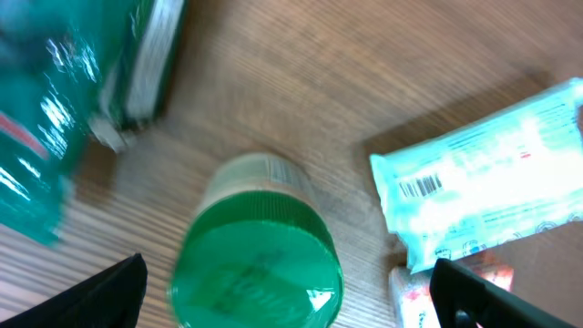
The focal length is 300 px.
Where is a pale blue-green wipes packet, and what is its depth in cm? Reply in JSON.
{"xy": [480, 187], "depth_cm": 16.5}
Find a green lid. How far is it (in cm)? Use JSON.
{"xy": [258, 279], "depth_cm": 9.8}
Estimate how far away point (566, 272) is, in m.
0.226
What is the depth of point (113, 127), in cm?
14.2
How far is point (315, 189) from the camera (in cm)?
18.8
